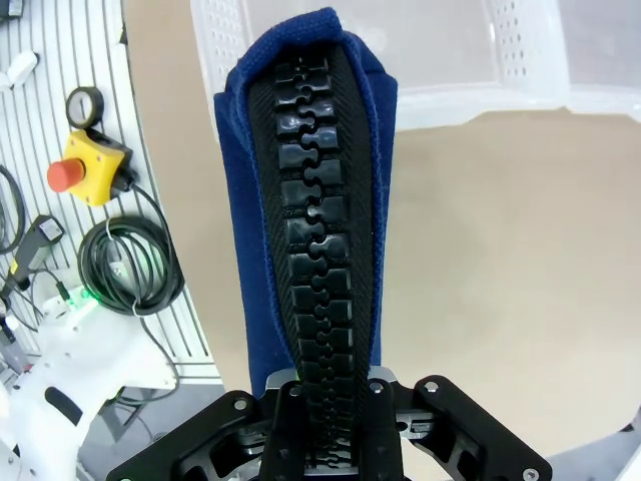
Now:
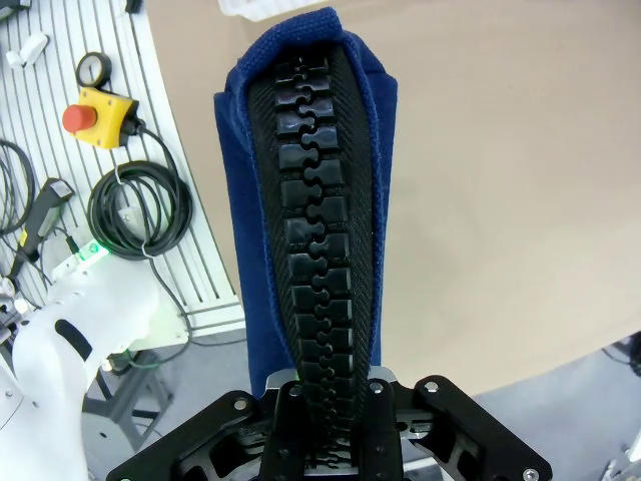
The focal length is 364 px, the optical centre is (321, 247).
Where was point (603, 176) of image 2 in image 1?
[617, 315]
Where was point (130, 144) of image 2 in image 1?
[123, 197]
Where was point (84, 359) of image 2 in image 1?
[75, 424]
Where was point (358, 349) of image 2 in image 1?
on the gripper
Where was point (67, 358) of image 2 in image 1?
[59, 427]
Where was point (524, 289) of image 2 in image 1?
[510, 410]
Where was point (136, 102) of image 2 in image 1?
[129, 153]
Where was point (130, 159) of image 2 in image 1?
[123, 212]
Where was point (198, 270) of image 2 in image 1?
[189, 329]
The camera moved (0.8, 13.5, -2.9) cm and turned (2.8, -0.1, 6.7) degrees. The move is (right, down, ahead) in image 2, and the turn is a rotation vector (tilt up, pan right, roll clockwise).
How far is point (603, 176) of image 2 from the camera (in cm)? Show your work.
Match in image 1: (617, 315)
Lens distortion: too large to triangulate
Estimated depth: about 33.0 cm
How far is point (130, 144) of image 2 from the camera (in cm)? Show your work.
Match in image 1: (123, 197)
Lens distortion: too large to triangulate
Estimated depth: about 47.2 cm
